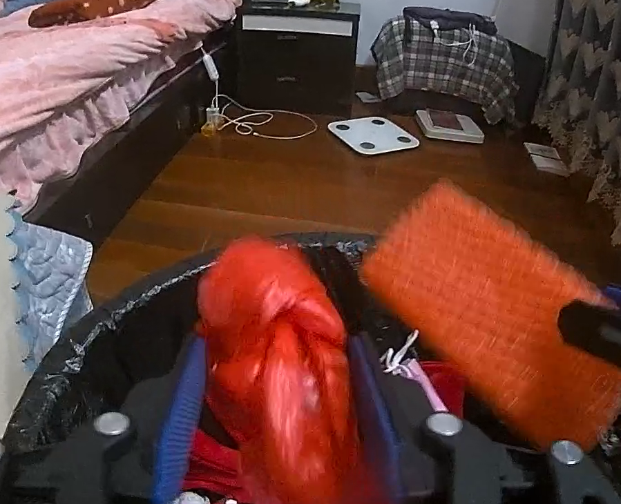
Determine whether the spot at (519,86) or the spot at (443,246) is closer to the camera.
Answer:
spot at (443,246)
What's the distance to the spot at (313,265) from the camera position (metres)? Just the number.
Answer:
0.288
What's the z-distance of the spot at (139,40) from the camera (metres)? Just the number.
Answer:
1.047
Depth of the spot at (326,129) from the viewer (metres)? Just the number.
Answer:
1.668
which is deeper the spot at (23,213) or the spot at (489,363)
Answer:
spot at (23,213)
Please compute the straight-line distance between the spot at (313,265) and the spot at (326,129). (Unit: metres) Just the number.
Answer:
1.470
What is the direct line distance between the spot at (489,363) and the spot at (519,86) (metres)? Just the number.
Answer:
1.941
